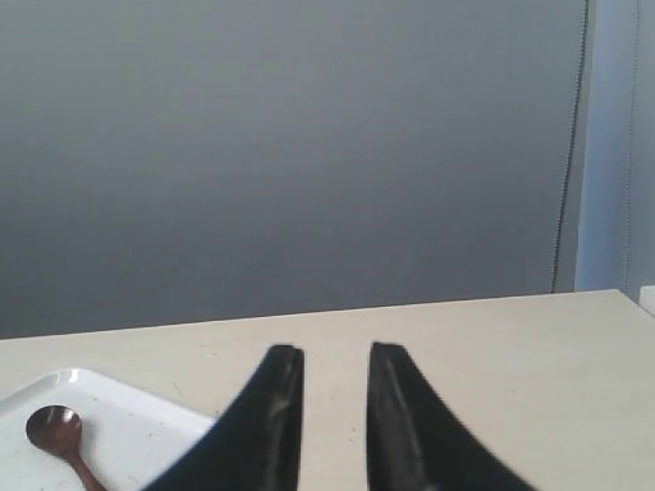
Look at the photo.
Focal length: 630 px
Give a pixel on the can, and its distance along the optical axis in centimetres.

not in view

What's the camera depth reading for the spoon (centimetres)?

around 50.4 cm

